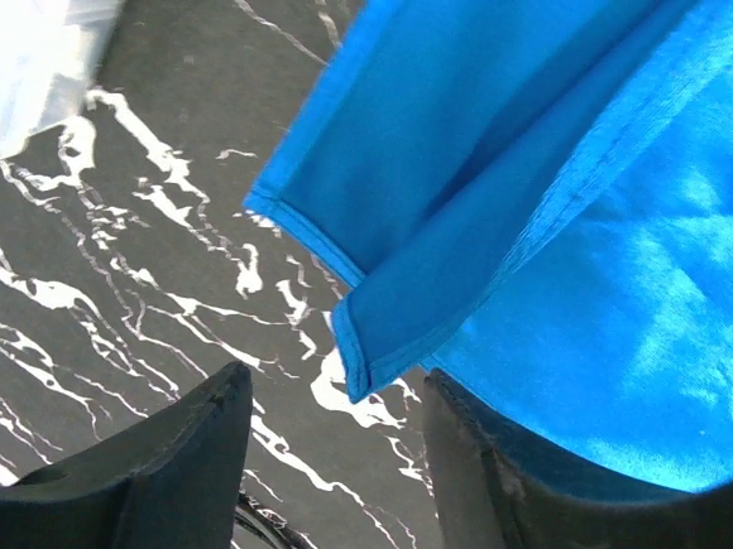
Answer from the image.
1. Should the TCP slide left or right to align with the cloth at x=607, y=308? Tell me briefly.
The cloth? right.
2. Looking down the gripper's axis, how far ahead of the tips is the cloth? Tell me briefly.
Still 2.3 centimeters.
